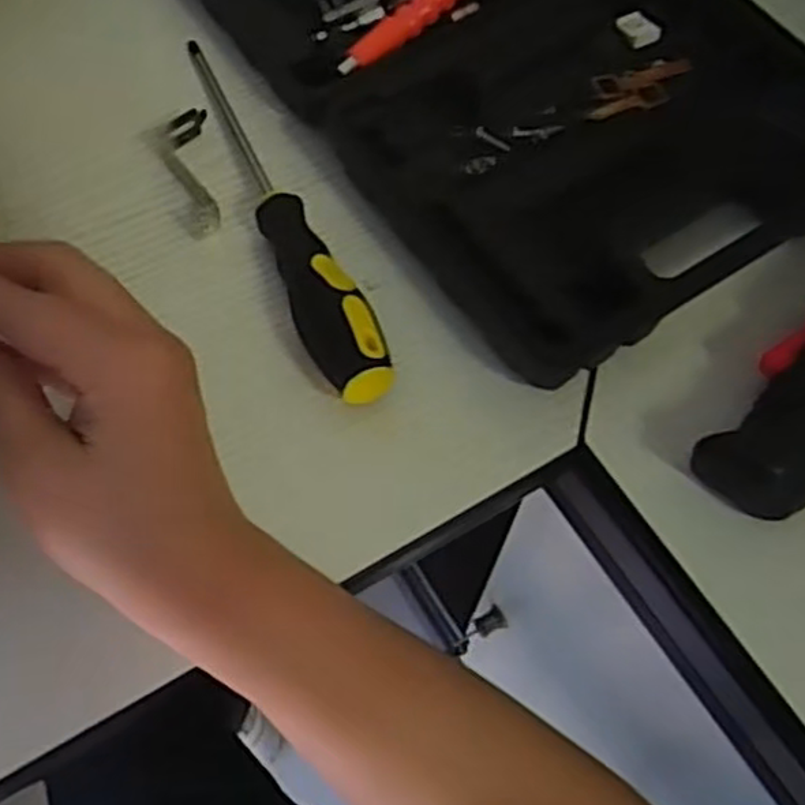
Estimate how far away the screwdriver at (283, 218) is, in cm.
39.5
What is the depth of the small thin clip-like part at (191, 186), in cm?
40.8
